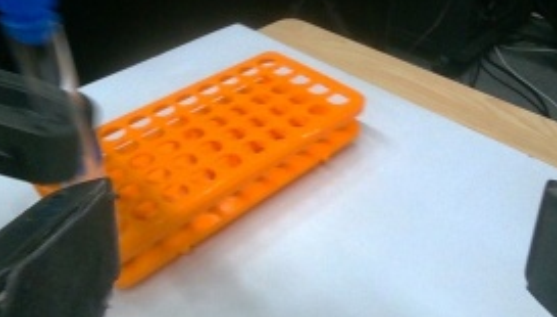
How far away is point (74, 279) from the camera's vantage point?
6.9 centimetres

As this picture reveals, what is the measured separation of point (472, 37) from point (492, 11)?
14.3 centimetres

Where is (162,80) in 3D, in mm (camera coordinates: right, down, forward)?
(-131, -87, 500)

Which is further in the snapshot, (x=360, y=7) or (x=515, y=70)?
(x=515, y=70)

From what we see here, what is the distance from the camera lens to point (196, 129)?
0.344 meters

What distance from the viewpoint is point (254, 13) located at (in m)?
1.574

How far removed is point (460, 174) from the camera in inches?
14.20

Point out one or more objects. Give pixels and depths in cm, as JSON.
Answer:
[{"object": "tube", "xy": [39, 52], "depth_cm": 13.4}]

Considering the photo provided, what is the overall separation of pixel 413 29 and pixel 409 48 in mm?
68

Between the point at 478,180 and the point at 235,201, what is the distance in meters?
0.195

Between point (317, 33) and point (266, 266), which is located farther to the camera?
point (317, 33)

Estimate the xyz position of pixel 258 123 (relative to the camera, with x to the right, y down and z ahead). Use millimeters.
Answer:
(-16, -27, 353)

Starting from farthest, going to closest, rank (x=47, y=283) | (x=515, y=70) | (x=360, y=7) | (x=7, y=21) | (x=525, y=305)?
(x=515, y=70)
(x=360, y=7)
(x=525, y=305)
(x=7, y=21)
(x=47, y=283)

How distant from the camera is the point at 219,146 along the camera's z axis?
33.0 centimetres

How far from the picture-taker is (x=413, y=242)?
0.311 metres

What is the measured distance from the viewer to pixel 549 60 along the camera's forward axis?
174.6 cm

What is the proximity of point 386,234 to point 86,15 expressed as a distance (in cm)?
97.8

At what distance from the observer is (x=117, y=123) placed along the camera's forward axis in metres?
0.351
